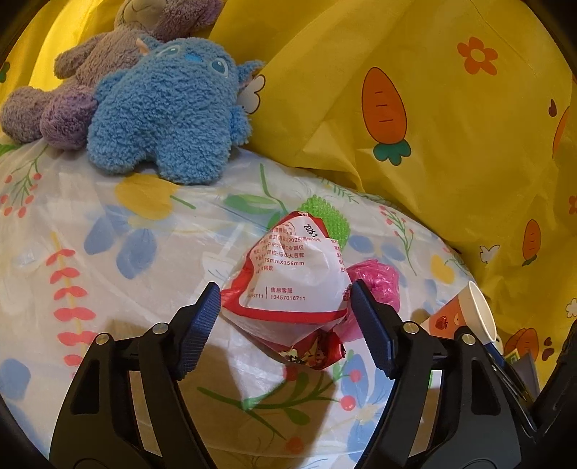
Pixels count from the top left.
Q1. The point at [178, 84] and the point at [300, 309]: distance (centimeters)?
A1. 22.1 cm.

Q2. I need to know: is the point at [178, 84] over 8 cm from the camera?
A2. Yes.

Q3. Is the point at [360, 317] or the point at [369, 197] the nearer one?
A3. The point at [360, 317].

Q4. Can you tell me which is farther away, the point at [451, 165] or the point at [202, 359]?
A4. The point at [451, 165].

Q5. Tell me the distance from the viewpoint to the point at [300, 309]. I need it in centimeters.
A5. 10.8 cm.

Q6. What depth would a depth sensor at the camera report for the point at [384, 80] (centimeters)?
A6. 24.7 cm.

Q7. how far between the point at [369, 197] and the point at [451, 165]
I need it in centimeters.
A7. 16.2 cm.

